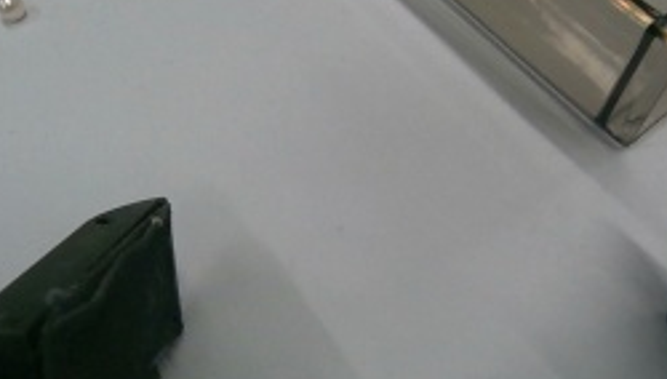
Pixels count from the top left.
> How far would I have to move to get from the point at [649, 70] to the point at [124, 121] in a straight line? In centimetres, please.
The point at [649, 70] and the point at [124, 121] sit about 10.1 centimetres from each other.
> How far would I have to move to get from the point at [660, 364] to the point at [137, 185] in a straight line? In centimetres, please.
The point at [660, 364] and the point at [137, 185] sit about 10.1 centimetres from each other.
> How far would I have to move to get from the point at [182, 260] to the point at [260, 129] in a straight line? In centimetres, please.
The point at [182, 260] and the point at [260, 129] sit about 3.1 centimetres from each other.
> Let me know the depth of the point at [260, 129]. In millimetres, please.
In this image, the depth of the point at [260, 129] is roughly 121 millimetres.
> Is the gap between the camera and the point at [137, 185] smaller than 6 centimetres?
No.
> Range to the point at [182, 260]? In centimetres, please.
The camera is separated from the point at [182, 260] by 10.9 centimetres.
